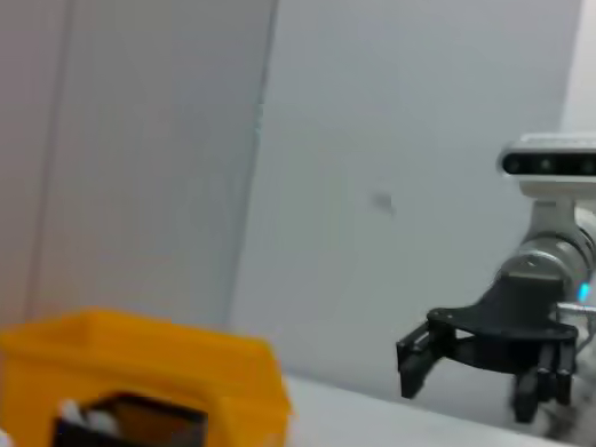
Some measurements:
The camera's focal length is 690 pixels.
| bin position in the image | (148, 382) |
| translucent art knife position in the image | no translucent art knife visible |
